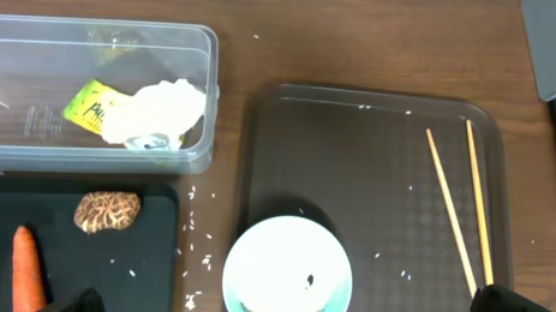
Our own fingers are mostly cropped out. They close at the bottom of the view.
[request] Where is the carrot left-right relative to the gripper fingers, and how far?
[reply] Estimate: 24.9 cm to the left.
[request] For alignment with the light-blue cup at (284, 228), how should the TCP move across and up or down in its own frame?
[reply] Move 0.7 cm to the left and 14.9 cm down.
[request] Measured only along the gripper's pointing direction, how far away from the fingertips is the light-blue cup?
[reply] 24.6 cm forward.
